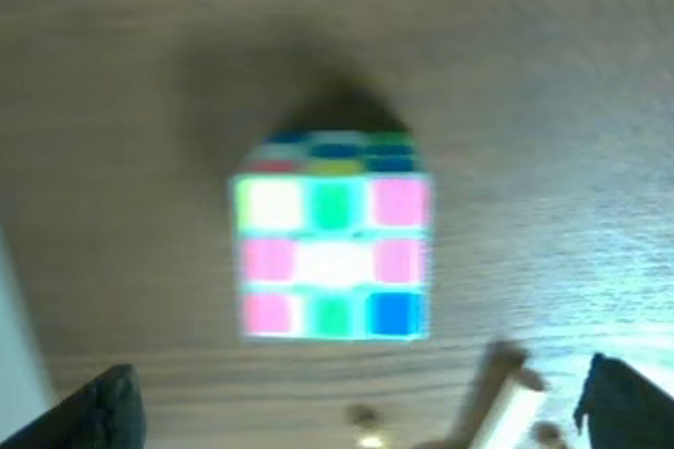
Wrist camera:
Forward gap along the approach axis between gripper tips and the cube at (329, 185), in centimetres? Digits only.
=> 9.1
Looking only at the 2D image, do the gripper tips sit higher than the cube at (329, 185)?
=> no
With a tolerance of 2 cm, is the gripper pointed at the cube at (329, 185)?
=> yes
